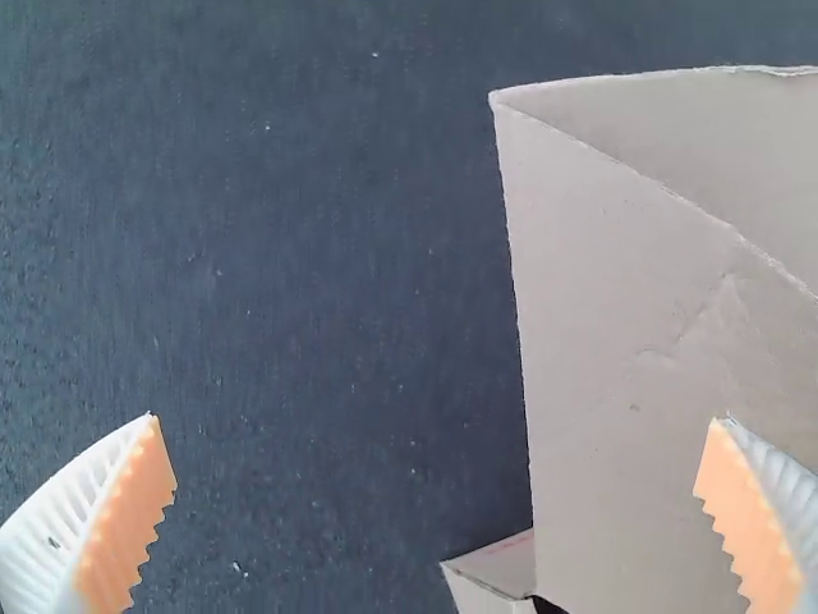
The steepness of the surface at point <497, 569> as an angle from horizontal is 25 degrees.
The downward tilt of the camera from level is 72 degrees.
